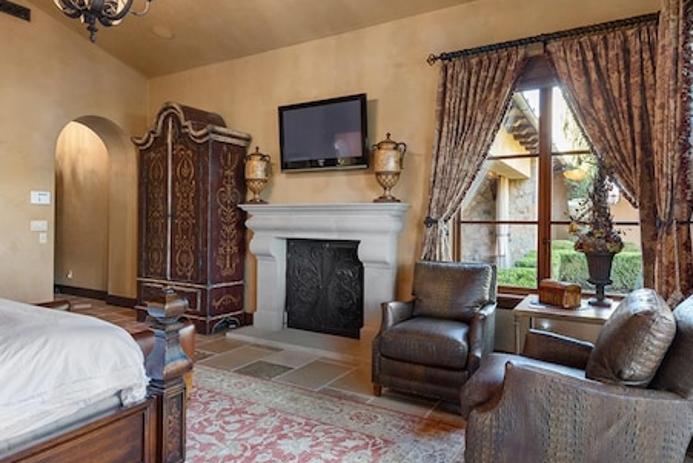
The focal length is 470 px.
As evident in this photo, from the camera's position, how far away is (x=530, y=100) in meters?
3.92

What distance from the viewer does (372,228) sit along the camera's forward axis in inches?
170

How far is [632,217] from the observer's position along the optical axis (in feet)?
11.4

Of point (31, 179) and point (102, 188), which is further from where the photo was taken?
point (102, 188)

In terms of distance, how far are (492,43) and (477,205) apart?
137 centimetres

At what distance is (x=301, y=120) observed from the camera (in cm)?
481

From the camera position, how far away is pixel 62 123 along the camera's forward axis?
17.4 feet

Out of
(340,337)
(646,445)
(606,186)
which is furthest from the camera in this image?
(340,337)

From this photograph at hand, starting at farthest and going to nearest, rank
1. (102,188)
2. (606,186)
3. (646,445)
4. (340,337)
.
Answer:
(102,188) > (340,337) > (606,186) > (646,445)

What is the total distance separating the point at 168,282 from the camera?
5.11m

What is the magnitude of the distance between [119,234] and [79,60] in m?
2.24

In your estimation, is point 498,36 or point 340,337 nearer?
point 498,36

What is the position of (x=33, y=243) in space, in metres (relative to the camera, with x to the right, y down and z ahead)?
(-3.49, 0.13, 5.10)

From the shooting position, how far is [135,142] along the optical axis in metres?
5.38

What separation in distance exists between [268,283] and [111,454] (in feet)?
10.7

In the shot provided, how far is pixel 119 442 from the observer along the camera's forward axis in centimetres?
184

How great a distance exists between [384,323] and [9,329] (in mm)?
2208

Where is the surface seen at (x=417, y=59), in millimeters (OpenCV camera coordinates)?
(646, -1587, 4287)

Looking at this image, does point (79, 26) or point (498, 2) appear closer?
point (498, 2)

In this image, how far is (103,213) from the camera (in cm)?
670

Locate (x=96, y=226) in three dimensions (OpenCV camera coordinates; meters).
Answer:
(-3.71, -0.07, 6.80)

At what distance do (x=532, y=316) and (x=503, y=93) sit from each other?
1.83m

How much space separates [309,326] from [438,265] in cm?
186
